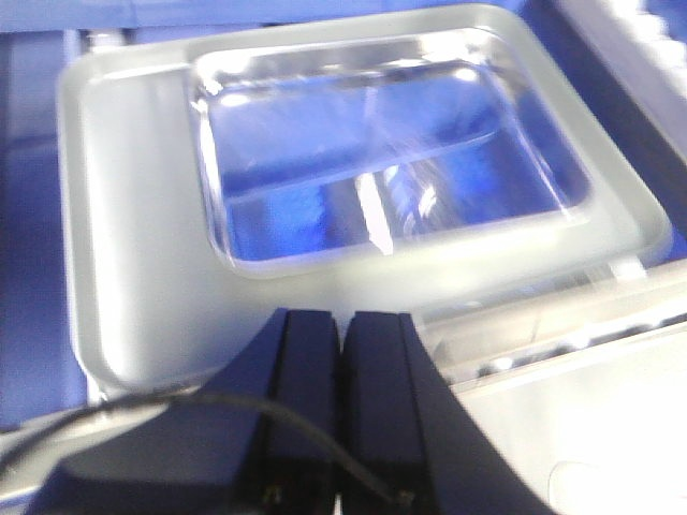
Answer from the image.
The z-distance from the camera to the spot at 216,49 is 36.2 cm.
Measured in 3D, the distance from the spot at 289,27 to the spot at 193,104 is 9.5 cm.
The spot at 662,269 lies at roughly 32.0 cm from the camera.
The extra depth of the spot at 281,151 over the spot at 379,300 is 9.4 cm.
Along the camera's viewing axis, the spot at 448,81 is 40.0 cm out.
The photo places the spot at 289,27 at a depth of 38.8 cm.
